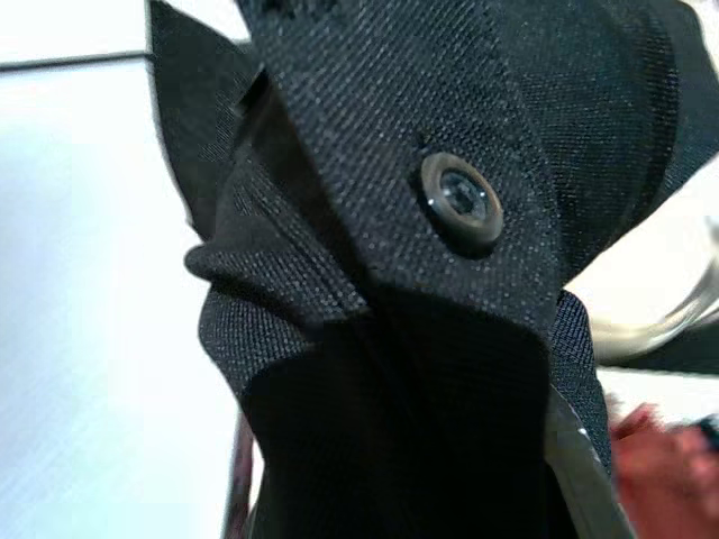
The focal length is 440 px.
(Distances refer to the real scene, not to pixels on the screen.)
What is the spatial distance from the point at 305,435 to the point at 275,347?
14 millimetres

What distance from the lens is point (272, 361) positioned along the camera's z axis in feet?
0.228

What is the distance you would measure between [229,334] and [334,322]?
1.9 cm

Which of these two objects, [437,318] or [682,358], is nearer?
[437,318]

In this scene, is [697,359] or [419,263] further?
[697,359]

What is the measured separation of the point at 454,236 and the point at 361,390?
0.027 meters

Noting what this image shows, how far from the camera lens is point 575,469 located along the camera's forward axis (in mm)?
74

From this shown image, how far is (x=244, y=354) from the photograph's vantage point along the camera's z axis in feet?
0.232

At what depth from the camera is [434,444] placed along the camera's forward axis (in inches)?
2.63

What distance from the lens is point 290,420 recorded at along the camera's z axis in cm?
6.8

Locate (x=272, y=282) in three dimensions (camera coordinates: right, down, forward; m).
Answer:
(-0.013, 0.001, 0.069)

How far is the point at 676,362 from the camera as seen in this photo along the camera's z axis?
34.0 centimetres

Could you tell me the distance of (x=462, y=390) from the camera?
66mm

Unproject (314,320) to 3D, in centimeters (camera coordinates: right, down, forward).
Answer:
(-0.6, 0.7, 6.7)

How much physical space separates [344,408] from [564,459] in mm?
40

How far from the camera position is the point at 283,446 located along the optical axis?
0.067 m

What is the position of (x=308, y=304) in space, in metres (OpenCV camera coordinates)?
(-0.007, 0.005, 0.067)

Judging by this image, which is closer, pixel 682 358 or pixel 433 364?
pixel 433 364

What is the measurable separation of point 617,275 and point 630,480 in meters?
0.132

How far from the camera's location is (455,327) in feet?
0.214
